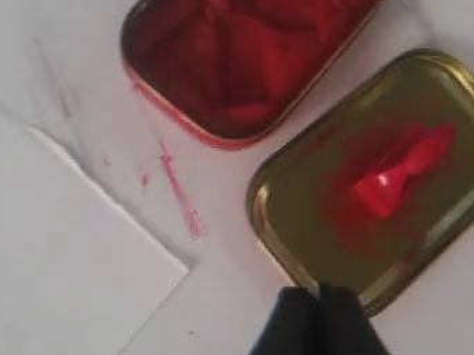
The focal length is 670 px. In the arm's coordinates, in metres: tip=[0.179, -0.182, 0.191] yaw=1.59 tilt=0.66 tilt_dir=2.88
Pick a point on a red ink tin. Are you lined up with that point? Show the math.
Red ink tin: at (237, 30)
Going straight down, the gripper lands at: (221, 343)
Error right in the image ≈ 0.001 m
Error up in the image ≈ 0.141 m
Image right, in the arm's axes = (cos(yaw), sin(yaw)) = (cos(1.59), sin(1.59)) = (-0.019, 1.000)
Image up, in the arm's axes = (-sin(yaw), cos(yaw)) = (-1.000, -0.019)
Move = error right × image right + error up × image up = 0.001 × (-0.019, 1.000) + 0.141 × (-1.000, -0.019) = (-0.141, -0.002) m
Target = tip + move = (0.179, -0.182) + (-0.141, -0.002) = (0.038, -0.184) m
Length of the move = √((-0.141)² + (-0.002)²) = 0.141 m
Lined up (within 0.02 m)? 0.141 ≥ 0.02, so no
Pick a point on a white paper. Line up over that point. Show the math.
White paper: at (15, 283)
Going straight down, the gripper lands at: (221, 343)
Error right in the image ≈ -0.084 m
Error up in the image ≈ 0.024 m
Image right, in the arm's axes = (cos(yaw), sin(yaw)) = (cos(1.59), sin(1.59)) = (-0.019, 1.000)
Image up, in the arm's axes = (-sin(yaw), cos(yaw)) = (-1.000, -0.019)
Move = error right × image right + error up × image up = -0.084 × (-0.019, 1.000) + 0.024 × (-1.000, -0.019) = (-0.022, -0.084) m
Target = tip + move = (0.179, -0.182) + (-0.022, -0.084) = (0.157, -0.266) m
Length of the move = √((-0.022)² + (-0.084)²) = 0.087 m
Lined up before the move (within 0.02 m)? 0.087 ≥ 0.02, so no
